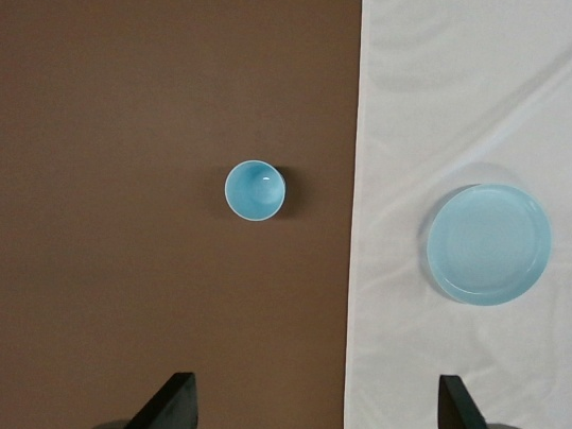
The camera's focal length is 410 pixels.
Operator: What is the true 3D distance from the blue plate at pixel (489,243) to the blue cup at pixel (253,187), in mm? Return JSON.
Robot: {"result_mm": 357}
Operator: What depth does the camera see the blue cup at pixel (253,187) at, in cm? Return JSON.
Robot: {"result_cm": 58.2}
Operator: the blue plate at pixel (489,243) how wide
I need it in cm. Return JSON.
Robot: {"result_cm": 18.6}
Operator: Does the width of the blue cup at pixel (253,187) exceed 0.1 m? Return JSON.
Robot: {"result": false}
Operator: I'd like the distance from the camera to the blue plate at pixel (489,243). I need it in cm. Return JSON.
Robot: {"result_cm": 61.4}
